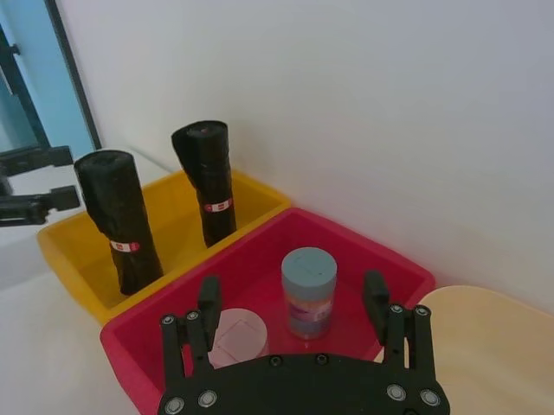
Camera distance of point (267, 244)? 38.3 cm.
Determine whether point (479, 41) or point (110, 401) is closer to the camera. Point (479, 41).
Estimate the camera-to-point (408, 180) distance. 31.0 cm.
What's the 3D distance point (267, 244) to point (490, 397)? 24.5 cm.
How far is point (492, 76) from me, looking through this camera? 22.7 cm.
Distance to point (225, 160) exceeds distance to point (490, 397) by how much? 9.1 cm.
